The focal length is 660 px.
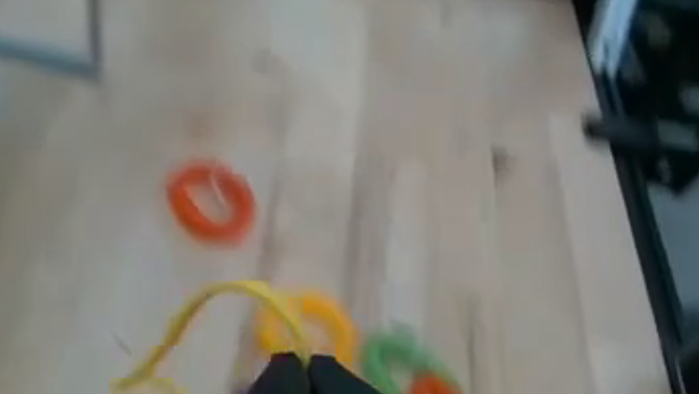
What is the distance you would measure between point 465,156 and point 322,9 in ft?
0.608

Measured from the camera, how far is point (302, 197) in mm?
398

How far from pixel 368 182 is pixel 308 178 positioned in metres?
0.040

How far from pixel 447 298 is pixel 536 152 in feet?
0.534

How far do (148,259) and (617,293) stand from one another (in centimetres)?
27.2

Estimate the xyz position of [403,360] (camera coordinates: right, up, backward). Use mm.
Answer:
(26, -82, -329)

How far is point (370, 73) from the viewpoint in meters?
0.510

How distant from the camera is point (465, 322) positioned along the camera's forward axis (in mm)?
363

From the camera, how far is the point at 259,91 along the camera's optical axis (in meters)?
0.463

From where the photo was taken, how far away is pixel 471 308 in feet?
1.217

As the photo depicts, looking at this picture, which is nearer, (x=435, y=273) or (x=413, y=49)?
(x=435, y=273)

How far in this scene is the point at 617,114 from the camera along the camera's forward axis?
22.36 inches

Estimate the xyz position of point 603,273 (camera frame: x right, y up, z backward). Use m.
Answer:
(0.149, -0.047, -0.417)

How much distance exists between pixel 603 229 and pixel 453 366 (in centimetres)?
16.2

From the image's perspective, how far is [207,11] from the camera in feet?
1.685

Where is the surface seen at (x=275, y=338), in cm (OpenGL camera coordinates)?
(-3.7, -7.0, -31.8)

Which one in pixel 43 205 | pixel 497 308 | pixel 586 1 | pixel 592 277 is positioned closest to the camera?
pixel 43 205

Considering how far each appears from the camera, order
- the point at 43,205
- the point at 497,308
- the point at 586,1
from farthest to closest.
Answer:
the point at 586,1 → the point at 497,308 → the point at 43,205

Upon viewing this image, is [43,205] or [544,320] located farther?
[544,320]

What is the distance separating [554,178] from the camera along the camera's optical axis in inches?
18.58

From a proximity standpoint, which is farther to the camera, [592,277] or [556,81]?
[556,81]

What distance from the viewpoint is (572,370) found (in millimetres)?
359

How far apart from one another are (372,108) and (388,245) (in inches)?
5.17
